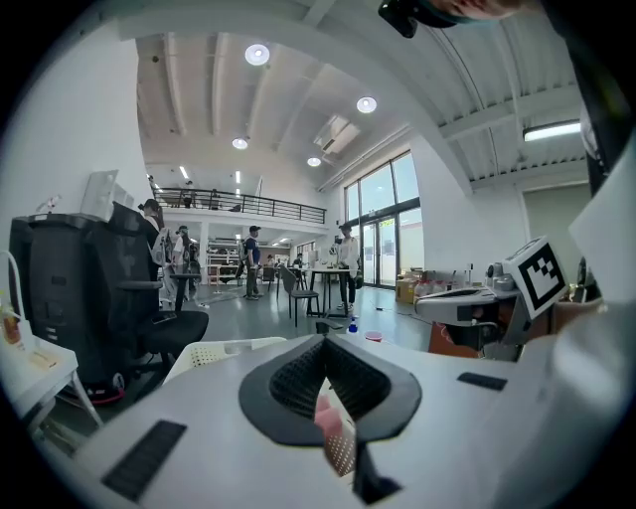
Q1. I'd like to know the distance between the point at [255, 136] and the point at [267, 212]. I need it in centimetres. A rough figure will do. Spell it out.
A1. Three hundred seventeen centimetres

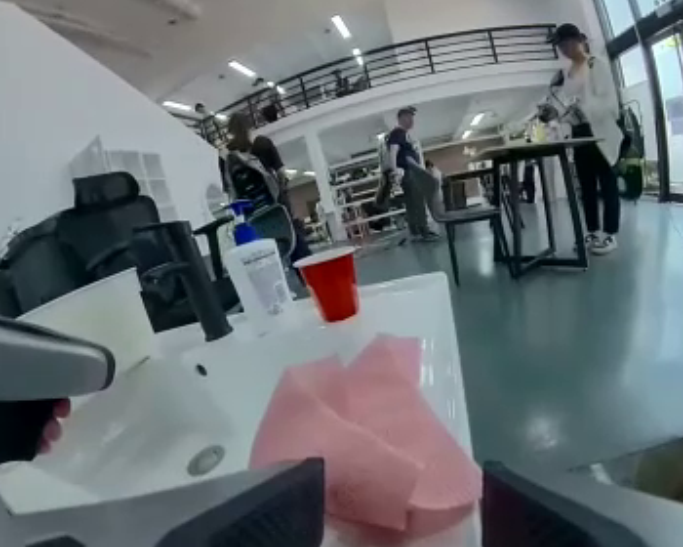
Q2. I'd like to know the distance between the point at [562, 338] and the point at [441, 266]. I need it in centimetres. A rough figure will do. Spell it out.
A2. One hundred forty-four centimetres

